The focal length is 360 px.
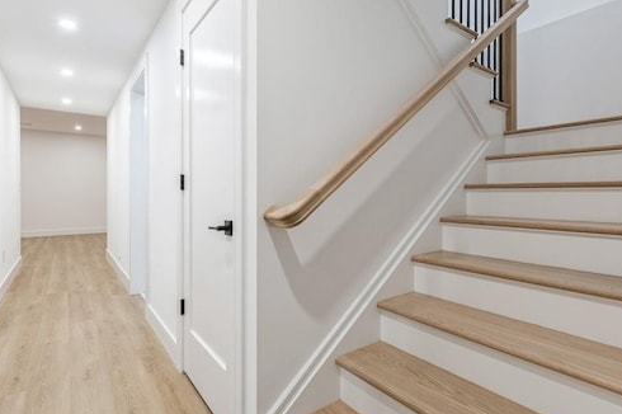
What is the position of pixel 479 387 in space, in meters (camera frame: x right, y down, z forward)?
(0.58, 0.62, 1.23)

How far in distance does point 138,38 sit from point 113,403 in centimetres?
265

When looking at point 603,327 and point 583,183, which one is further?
point 583,183

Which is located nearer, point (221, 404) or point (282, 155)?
point (282, 155)

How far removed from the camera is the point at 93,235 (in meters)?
8.37

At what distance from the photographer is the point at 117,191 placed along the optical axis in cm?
482

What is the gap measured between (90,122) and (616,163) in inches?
325

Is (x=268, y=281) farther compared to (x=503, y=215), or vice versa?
(x=503, y=215)

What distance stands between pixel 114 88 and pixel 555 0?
15.4 feet

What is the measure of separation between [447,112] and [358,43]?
0.72 metres

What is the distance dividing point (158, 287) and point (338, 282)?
179cm

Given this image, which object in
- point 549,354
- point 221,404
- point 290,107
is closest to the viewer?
point 549,354

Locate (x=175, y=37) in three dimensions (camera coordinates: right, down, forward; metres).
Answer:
(-0.84, -1.05, 2.28)

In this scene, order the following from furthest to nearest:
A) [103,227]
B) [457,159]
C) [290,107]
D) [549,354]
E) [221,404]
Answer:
[103,227], [457,159], [221,404], [290,107], [549,354]

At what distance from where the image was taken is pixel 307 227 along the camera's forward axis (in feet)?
4.67

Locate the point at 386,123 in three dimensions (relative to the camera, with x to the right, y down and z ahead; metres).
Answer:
(0.29, -0.32, 1.40)

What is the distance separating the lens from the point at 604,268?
4.44ft

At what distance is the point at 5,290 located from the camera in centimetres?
377

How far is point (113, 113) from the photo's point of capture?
515cm

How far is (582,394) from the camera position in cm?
100

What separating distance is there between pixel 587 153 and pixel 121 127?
463 centimetres

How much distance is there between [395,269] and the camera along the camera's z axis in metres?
1.68

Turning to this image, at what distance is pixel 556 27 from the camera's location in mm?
3253
